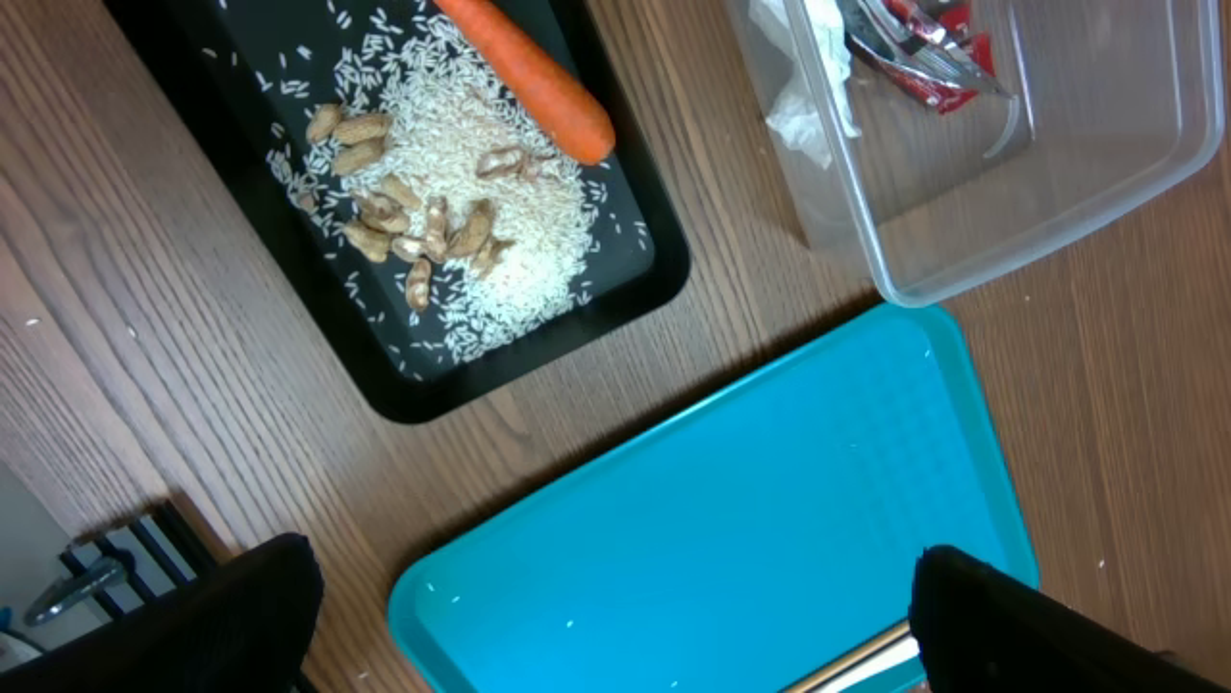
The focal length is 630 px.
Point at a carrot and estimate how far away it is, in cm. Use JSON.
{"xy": [558, 102], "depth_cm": 30.9}
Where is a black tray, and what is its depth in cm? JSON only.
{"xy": [412, 384], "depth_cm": 35.9}
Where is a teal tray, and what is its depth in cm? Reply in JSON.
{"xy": [699, 568], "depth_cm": 43.2}
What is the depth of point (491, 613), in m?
0.413
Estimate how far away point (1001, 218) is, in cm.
33.6
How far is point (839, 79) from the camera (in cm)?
30.3
